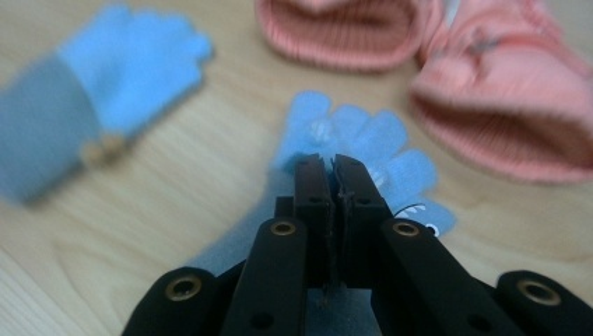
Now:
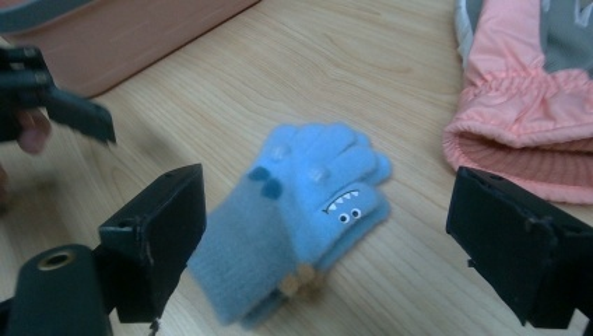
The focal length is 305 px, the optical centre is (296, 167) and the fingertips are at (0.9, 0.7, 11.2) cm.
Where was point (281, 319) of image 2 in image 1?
[70, 191]
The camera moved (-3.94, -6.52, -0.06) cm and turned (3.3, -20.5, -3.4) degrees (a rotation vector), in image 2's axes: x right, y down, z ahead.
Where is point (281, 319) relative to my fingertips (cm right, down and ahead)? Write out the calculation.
Same point in image 1: (70, 191)
Lens distortion: small
Corrected for the turn = (70, 191) rotated by (-3.3, 20.5, 3.4) degrees = (206, 195)
Shift in y = 195 - 319 = -124 px
Pixels from centre = 195 - 167 = 28 px
Depth = (focal length * move down - pixels from centre * move ahead) / shift = (305 * (-6.52) - 28 * (-0.06)) / (-124) = (-1988.6 - (-1.68)) / (-124) = -1986.92 / (-124) = 16.0 cm
Right of the camera = (x - centre x) * depth / focal length = (281 - 296) * 16.0 / 305 = -0.8 cm
Down from the camera = (y - centre y) * depth / focal length = (319 - 167) * 16.0 / 305 = 8.0 cm
Offset = (right, down, depth) - fingertips = (-0.8, 8.0, 16.0) - (0.9, 0.7, 11.2) = (-1.7, 7.3, 4.8) cm
Between the fingers? no
